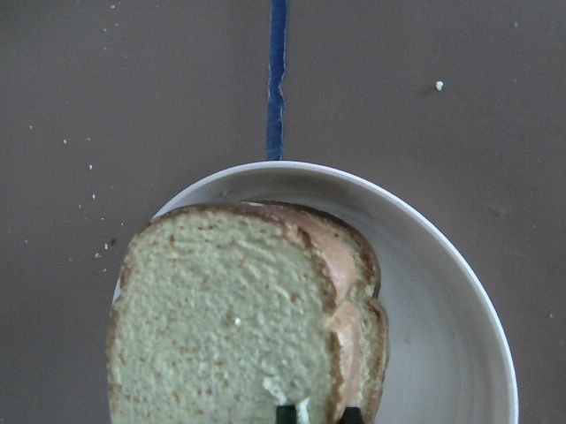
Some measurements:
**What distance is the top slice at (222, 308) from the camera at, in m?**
0.162 m

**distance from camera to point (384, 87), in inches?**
7.6 in

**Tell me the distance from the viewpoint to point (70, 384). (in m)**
0.280 m

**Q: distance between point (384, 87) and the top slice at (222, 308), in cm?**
12.5 cm

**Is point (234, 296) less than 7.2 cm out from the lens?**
no

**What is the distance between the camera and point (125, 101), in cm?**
25.2 cm

